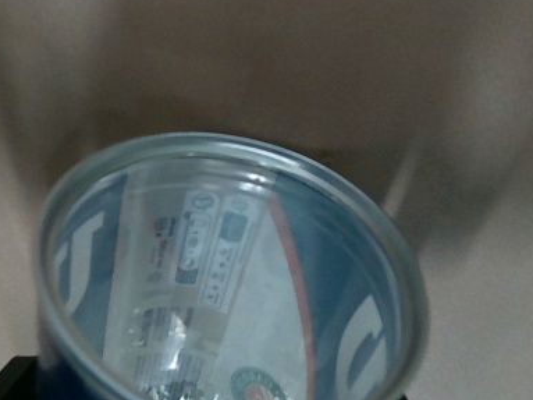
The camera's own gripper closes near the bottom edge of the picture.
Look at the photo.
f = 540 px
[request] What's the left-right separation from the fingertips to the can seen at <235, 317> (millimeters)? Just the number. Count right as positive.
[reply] 11
